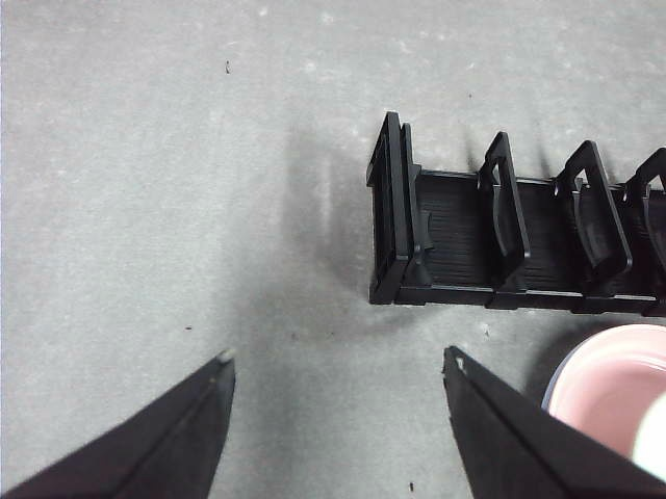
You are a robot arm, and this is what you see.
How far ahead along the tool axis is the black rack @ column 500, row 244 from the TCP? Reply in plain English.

Looking down the gripper's axis, the fingertips are behind the black rack @ column 500, row 244 by 22.6 centimeters.

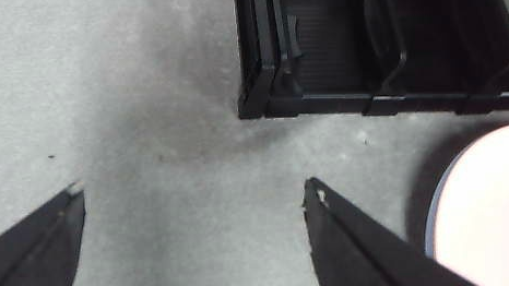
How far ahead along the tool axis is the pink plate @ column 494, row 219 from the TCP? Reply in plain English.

Looking down the gripper's axis, the fingertips are behind the pink plate @ column 494, row 219 by 17.3 centimeters.

